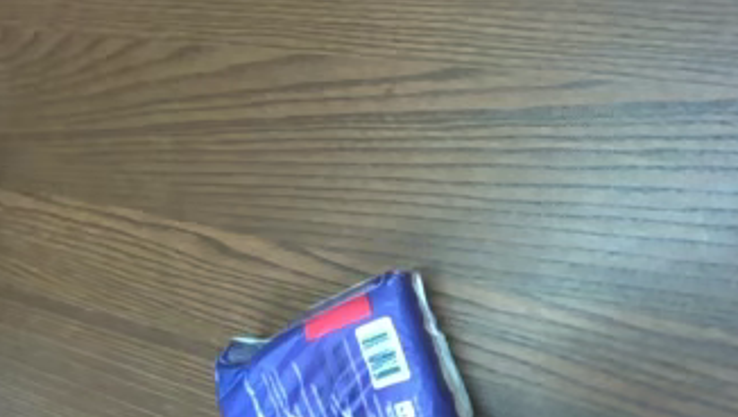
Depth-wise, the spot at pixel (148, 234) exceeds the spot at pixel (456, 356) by 0.076 m.
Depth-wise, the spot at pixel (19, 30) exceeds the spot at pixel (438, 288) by 0.128 m.
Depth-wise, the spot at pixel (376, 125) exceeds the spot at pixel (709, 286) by 0.067 m.
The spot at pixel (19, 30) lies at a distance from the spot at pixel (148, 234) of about 0.206 m.
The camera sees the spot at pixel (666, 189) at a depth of 0.388 m.
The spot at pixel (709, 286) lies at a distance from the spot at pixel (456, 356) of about 0.133 m.
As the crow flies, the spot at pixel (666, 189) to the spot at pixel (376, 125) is 0.163 m.
